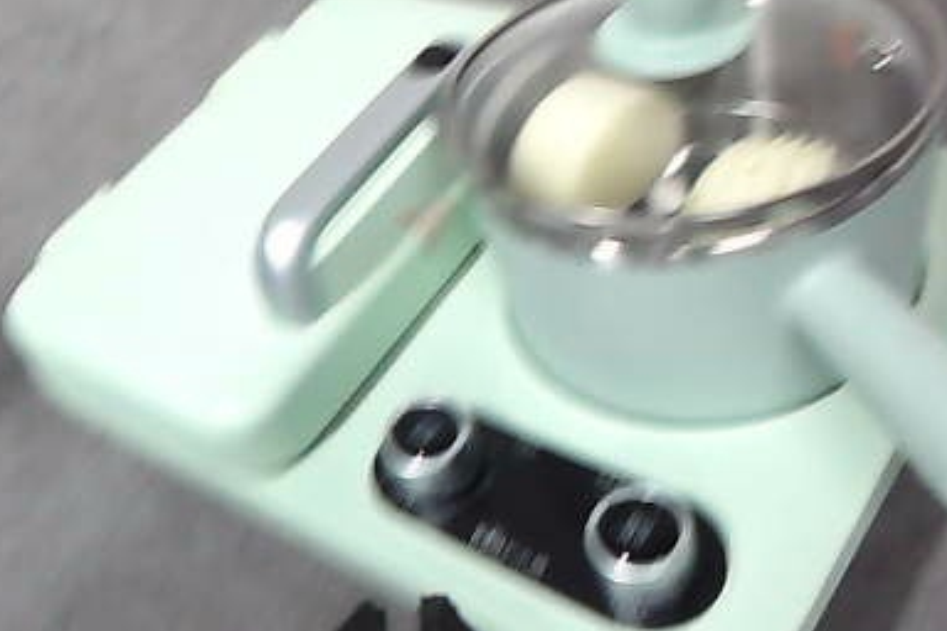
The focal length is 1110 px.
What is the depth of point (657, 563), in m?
0.338
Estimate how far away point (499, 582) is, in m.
0.366
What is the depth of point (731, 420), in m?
0.380
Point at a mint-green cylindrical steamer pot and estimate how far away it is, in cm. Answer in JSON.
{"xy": [664, 311], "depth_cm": 34.3}
